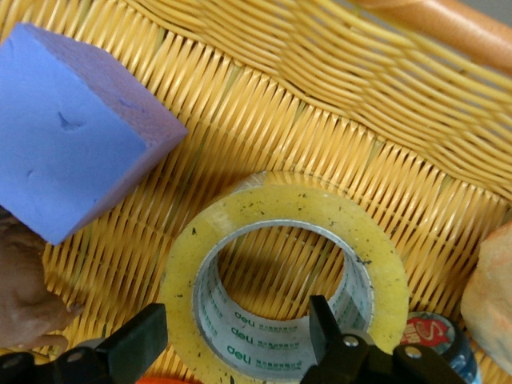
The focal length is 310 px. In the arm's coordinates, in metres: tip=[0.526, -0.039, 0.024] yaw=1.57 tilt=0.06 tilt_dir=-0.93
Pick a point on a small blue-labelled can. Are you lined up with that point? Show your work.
Small blue-labelled can: at (427, 328)
Where the gripper would land: (240, 290)
Offset right in the image ≈ 0.098 m
Offset up in the image ≈ -0.010 m
Image right, in the arm's axes = (cos(yaw), sin(yaw)) = (cos(1.57), sin(1.57)) = (0.001, 1.000)
Image up, in the arm's axes = (-sin(yaw), cos(yaw)) = (-1.000, 0.001)
Move = offset right × image right + offset up × image up = 0.098 × (0.001, 1.000) + (-0.010) × (-1.000, 0.001) = (0.010, 0.098) m
Goal = tip + move = (0.526, -0.039) + (0.010, 0.098) = (0.536, 0.059) m
Distance to move = √(0.010² + 0.098²) = 0.099 m
Lined up (within 0.02 m)? 0.099 ≥ 0.02, so no
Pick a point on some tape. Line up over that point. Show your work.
Tape: at (228, 344)
Where the gripper would land: (240, 290)
Offset right in the image ≈ -0.003 m
Offset up in the image ≈ -0.012 m
Image right, in the arm's axes = (cos(yaw), sin(yaw)) = (cos(1.57), sin(1.57)) = (0.001, 1.000)
Image up, in the arm's axes = (-sin(yaw), cos(yaw)) = (-1.000, 0.001)
Move = offset right × image right + offset up × image up = -0.003 × (0.001, 1.000) + (-0.012) × (-1.000, 0.001) = (0.012, -0.003) m
Goal = tip + move = (0.526, -0.039) + (0.012, -0.003) = (0.538, -0.042) m
Distance to move = √(0.012² + (-0.003)²) = 0.012 m
Lined up before moving (within 0.02 m)? 0.012 < 0.02, so yes
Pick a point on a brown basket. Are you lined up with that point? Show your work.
Brown basket: at (298, 86)
Where the gripper would land: (240, 290)
Offset right in the image ≈ 0.032 m
Offset up in the image ≈ 0.113 m
Image right, in the arm's axes = (cos(yaw), sin(yaw)) = (cos(1.57), sin(1.57)) = (0.001, 1.000)
Image up, in the arm's axes = (-sin(yaw), cos(yaw)) = (-1.000, 0.001)
Move = offset right × image right + offset up × image up = 0.032 × (0.001, 1.000) + 0.113 × (-1.000, 0.001) = (-0.113, 0.032) m
Goal = tip + move = (0.526, -0.039) + (-0.113, 0.032) = (0.413, -0.007) m
Distance to move = √((-0.113)² + 0.032²) = 0.117 m
Lined up (within 0.02 m)? 0.117 ≥ 0.02, so no
